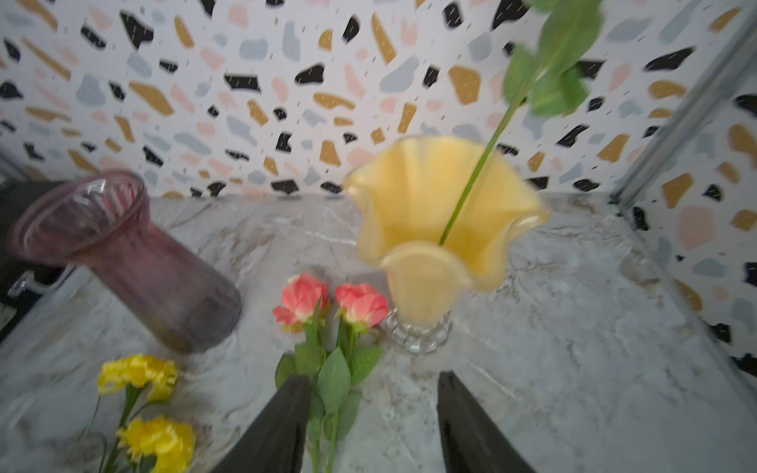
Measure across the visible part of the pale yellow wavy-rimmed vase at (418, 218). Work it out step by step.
Real size ≈ 13.2 cm
Edge pixels: (365, 165), (490, 290)
Apparent size = √((490 - 365)² + (290 - 165)²) = 177 px
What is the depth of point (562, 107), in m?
0.181
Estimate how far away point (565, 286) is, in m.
0.390
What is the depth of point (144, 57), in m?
0.393
